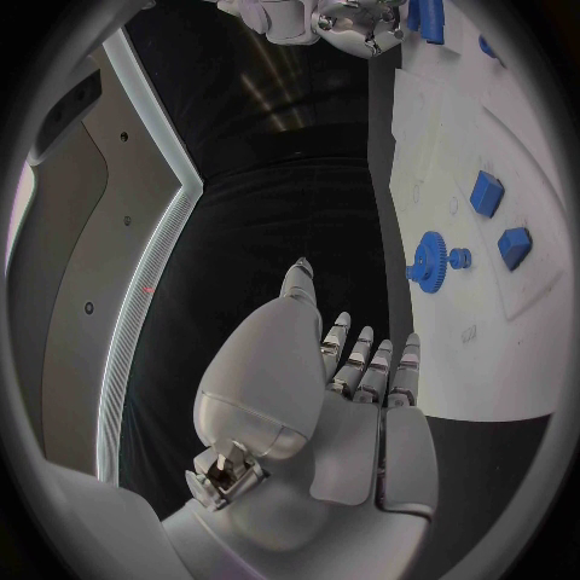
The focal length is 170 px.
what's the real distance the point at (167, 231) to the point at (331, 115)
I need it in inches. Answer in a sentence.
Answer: The vector from the point at (167, 231) to the point at (331, 115) has a length of 67.2 inches.
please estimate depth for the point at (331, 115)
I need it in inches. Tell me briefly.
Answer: The point at (331, 115) is at a depth of 36.2 inches.
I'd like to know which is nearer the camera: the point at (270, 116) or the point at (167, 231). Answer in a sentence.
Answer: Between the point at (167, 231) and the point at (270, 116), the nearer to the camera turns out to be the point at (270, 116).
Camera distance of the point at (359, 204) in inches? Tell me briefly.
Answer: The scene depth at the point at (359, 204) is 32.0 inches.
